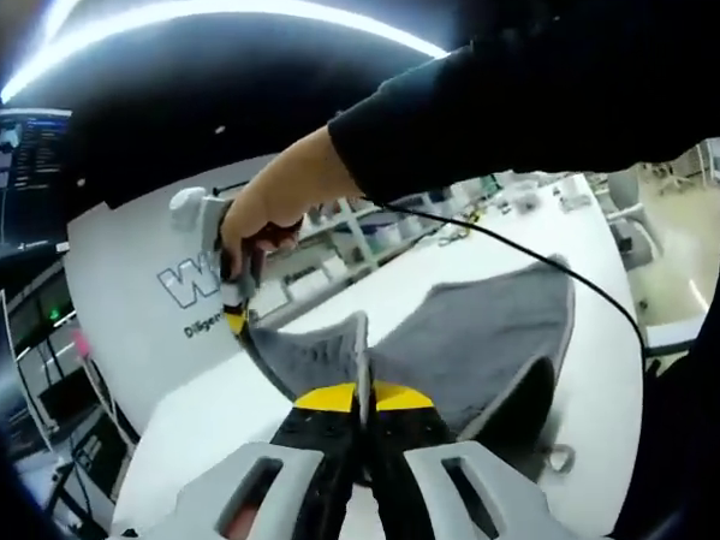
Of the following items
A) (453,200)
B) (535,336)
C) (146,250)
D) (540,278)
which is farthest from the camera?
(453,200)

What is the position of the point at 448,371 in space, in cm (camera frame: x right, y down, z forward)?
(10.9, 12.3, 28.2)

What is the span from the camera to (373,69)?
2.716 m

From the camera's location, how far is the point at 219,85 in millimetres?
1881

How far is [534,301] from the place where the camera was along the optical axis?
316 millimetres

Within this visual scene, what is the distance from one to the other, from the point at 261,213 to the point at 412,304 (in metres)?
0.449

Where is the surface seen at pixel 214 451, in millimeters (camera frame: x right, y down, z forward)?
(-234, 293, 283)

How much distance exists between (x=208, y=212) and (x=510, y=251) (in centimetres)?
66.9

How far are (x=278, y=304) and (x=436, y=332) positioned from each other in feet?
7.941

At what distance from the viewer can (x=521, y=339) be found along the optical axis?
0.259 metres

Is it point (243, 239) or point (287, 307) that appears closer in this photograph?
point (243, 239)

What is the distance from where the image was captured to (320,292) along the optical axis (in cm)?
281.8

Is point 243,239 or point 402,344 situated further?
point 402,344

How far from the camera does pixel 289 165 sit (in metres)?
0.204

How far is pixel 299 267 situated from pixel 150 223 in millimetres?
2038

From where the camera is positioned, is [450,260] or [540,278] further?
[450,260]

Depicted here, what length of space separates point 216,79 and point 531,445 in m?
3.146

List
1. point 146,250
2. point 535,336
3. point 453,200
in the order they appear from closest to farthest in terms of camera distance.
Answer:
point 535,336
point 146,250
point 453,200

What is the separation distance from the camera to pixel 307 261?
323.0 cm

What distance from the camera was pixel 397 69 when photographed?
2863mm

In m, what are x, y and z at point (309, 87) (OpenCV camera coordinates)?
(-0.637, -2.311, 2.585)

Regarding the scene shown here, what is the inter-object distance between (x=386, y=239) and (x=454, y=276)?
9.639 feet

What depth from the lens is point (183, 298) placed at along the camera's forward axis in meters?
2.369
